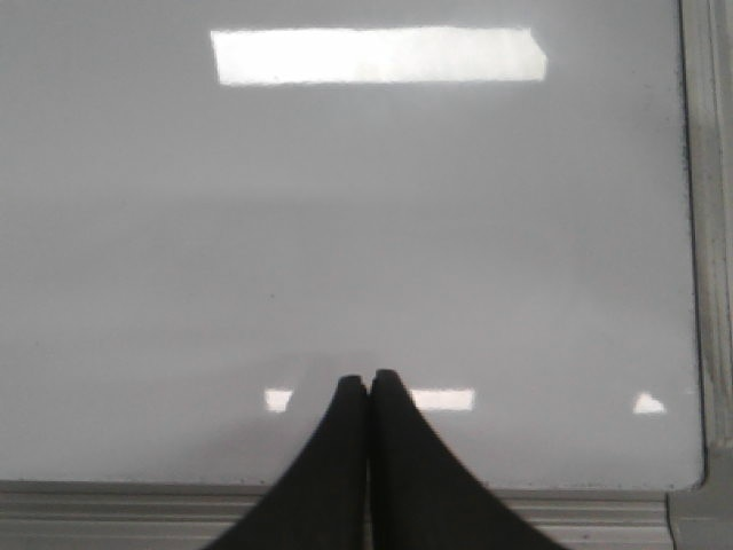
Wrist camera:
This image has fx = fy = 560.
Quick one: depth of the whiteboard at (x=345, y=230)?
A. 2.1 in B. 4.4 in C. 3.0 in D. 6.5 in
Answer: D
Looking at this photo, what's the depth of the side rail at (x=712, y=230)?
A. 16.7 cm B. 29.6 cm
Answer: A
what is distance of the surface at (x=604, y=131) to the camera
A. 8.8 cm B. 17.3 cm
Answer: B
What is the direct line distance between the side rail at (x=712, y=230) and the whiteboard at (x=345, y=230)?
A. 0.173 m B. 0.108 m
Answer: B
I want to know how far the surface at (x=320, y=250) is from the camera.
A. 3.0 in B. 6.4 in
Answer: B
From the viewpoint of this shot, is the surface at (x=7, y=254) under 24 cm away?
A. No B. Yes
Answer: B
